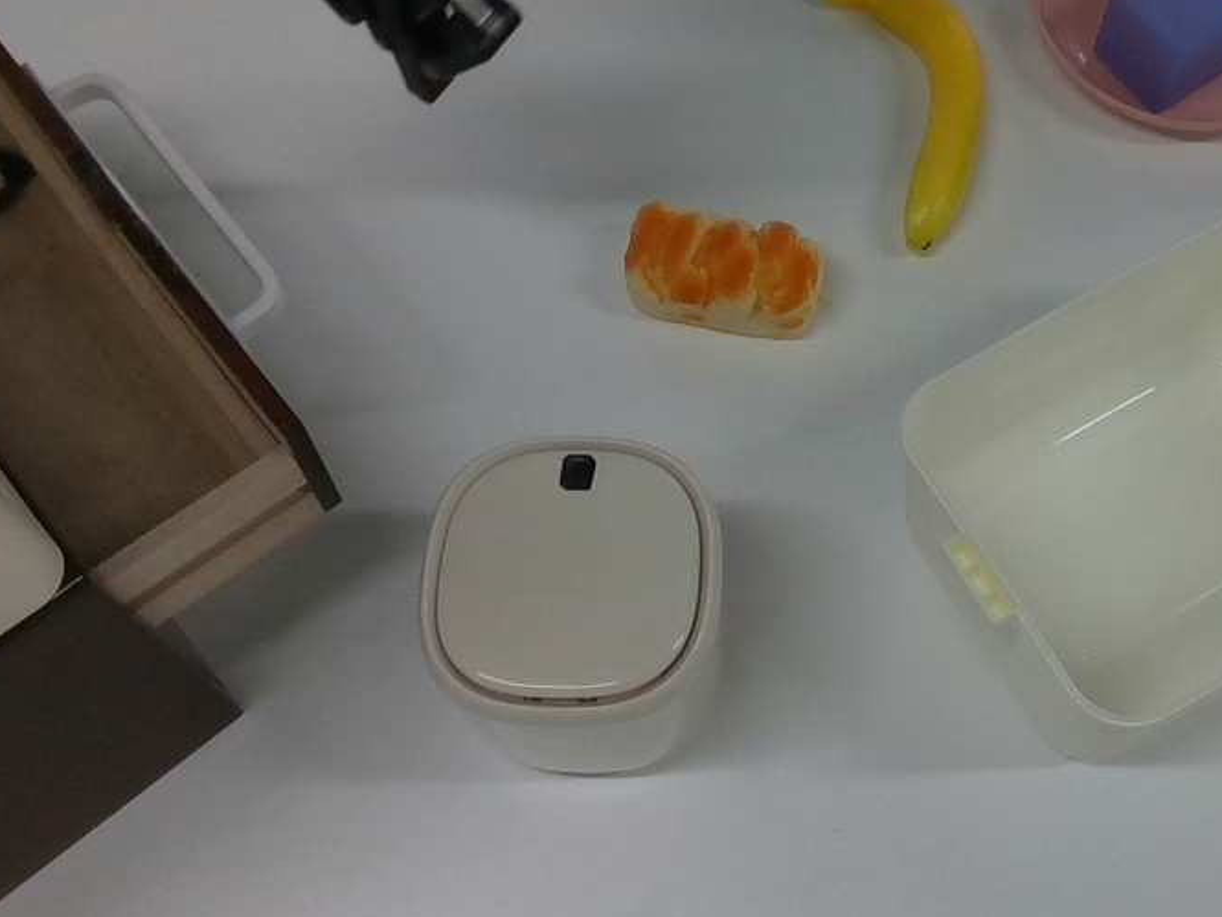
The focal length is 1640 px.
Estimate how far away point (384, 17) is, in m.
0.721
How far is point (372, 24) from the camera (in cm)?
75.0
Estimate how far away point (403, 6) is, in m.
0.712
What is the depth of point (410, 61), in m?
0.759
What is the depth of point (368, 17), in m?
0.733
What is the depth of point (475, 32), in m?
0.704
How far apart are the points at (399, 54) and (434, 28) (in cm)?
2.6
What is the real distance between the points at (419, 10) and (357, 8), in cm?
4.0
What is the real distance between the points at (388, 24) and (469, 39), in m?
0.048
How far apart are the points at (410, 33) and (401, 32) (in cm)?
0.8
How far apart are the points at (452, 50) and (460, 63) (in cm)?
0.9
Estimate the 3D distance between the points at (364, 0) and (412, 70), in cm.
5.4
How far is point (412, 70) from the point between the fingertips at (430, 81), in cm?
2.8
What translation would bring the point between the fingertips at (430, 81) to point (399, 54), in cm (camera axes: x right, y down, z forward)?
-0.6, -0.7, -3.5
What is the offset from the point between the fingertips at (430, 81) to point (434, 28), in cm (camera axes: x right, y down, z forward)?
1.4, -1.6, -4.8
